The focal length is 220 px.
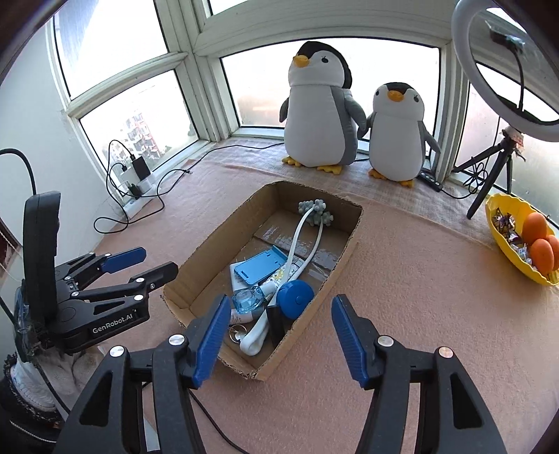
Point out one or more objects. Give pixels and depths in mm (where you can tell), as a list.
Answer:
- blue phone stand (260, 269): 293 mm
- clear blue bottle (248, 300)
- round blue disc (295, 295): 250 mm
- black block (276, 323): 238 mm
- open cardboard box (344, 255): 260 mm

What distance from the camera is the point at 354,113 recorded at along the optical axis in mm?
369

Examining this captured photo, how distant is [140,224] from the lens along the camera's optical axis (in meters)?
0.47

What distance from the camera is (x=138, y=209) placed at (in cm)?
51.0

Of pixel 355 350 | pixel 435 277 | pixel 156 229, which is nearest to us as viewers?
pixel 355 350

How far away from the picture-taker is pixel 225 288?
30.7cm

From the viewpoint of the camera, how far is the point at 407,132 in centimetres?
31.6

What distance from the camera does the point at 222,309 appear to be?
10.2 centimetres

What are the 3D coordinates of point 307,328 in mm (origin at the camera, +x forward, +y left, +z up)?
(256, -34, -108)

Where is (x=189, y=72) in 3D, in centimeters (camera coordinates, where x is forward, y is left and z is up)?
(49.8, 30.1, 56.3)

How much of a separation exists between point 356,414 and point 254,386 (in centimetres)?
12.5

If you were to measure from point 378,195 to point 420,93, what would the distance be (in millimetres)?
269

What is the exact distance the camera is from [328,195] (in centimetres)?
31.4

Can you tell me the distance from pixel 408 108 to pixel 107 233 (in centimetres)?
78.2

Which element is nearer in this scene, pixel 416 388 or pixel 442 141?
pixel 416 388

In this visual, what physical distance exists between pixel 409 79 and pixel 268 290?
1.660 ft

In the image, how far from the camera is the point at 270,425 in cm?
18.1

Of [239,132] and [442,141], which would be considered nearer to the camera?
[442,141]
